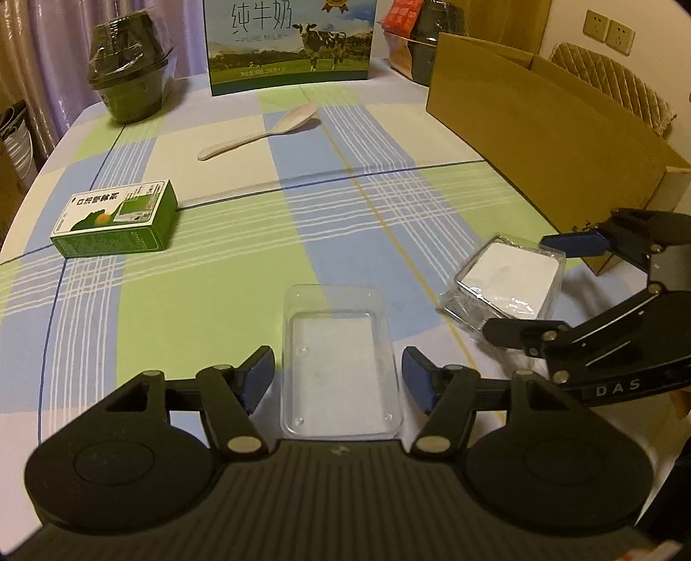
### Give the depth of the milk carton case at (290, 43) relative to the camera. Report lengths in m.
about 0.403 m

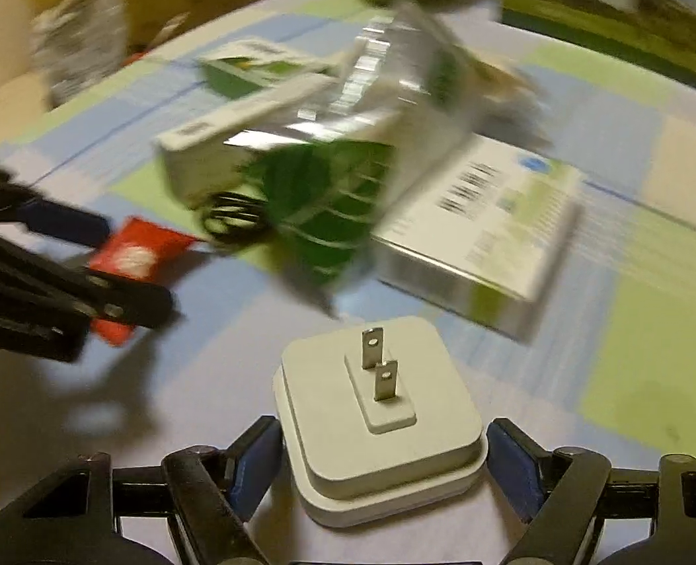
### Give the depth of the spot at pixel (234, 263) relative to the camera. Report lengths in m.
about 0.236 m

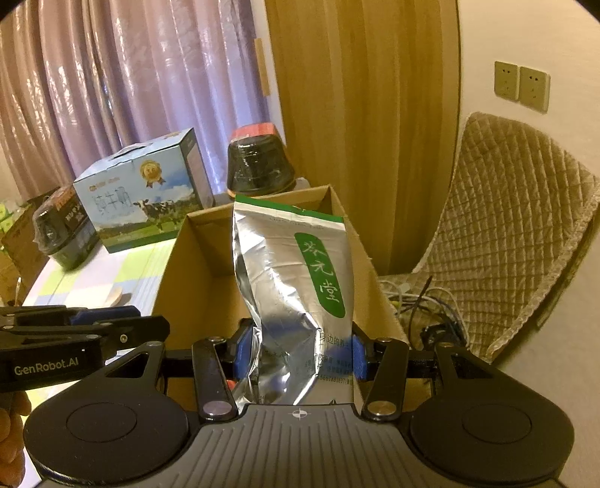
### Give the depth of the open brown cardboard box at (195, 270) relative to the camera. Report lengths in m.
about 0.379 m

